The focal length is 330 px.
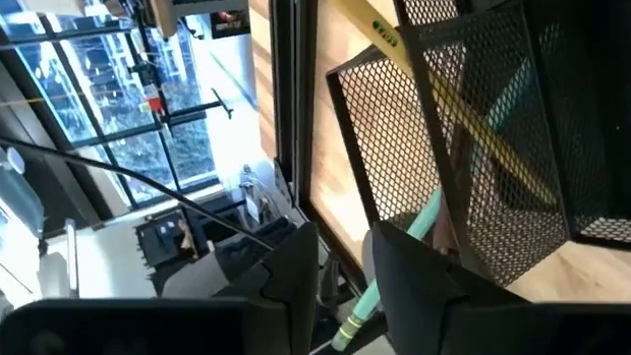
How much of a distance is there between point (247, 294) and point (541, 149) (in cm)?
13.2

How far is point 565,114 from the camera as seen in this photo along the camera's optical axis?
135mm

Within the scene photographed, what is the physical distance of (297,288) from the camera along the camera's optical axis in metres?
0.066

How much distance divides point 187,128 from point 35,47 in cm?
130.1

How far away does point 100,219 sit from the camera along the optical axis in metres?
3.447

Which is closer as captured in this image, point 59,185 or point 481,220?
point 481,220

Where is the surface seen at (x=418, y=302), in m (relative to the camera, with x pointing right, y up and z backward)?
(0.022, -0.027, -0.070)

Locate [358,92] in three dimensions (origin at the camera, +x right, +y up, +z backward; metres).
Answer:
(0.020, 0.039, -0.151)

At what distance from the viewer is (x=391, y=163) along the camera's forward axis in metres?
0.157

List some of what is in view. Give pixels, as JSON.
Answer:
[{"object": "yellow pencil", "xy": [437, 85]}, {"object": "teal pen", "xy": [358, 306]}]

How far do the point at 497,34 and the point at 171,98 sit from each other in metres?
3.408

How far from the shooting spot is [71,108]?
2917 millimetres

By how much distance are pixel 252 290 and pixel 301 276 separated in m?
0.012

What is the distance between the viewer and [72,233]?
3.233m

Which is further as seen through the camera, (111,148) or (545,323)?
(111,148)

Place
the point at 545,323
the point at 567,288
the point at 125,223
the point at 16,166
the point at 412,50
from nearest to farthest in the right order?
1. the point at 545,323
2. the point at 412,50
3. the point at 567,288
4. the point at 16,166
5. the point at 125,223

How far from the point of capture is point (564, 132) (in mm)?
136

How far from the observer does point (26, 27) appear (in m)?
2.517
